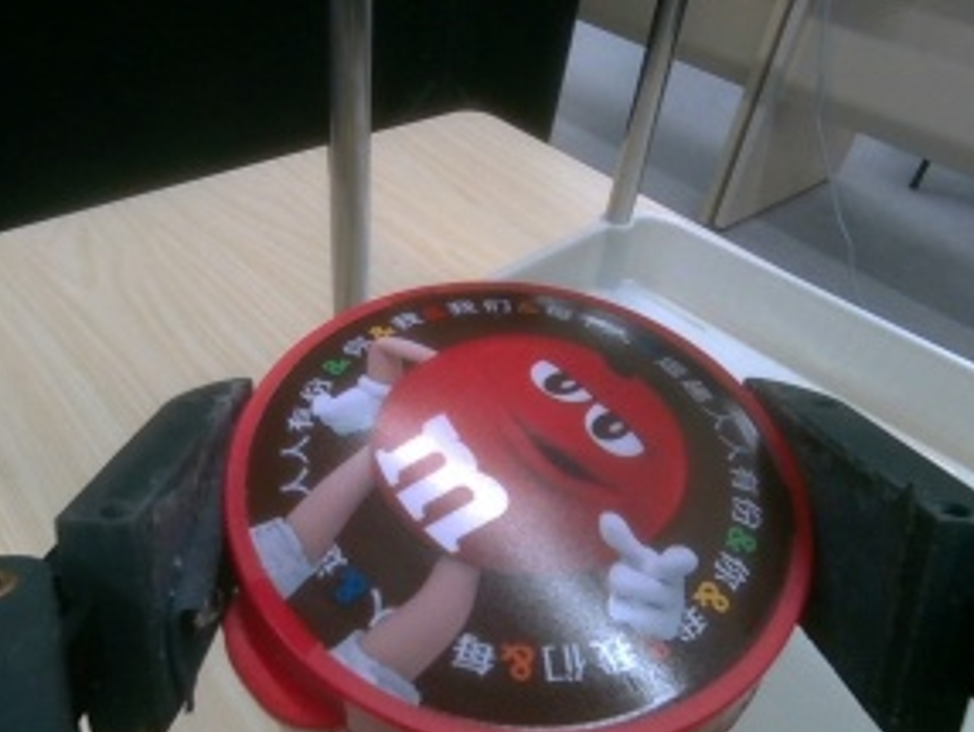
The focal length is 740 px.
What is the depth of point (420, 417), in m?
0.088
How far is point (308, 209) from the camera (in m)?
0.491
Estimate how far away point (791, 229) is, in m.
1.890
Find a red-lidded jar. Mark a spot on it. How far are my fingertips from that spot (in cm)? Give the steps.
Where the fingertips would meet: at (486, 417), depth ≈ 11.2 cm
Red-lidded jar: at (522, 515), depth ≈ 8.0 cm
Ahead = object depth - fingertip depth = 8.0 - 11.2 = -3.2 cm
Right of the fingertips ≈ 0.1 cm
Down from the fingertips ≈ 0.9 cm
Straight-line distance = √(ahead² + right² + down²) = √((-3.2)² + 0.1² + 0.9²) = 3.3 cm
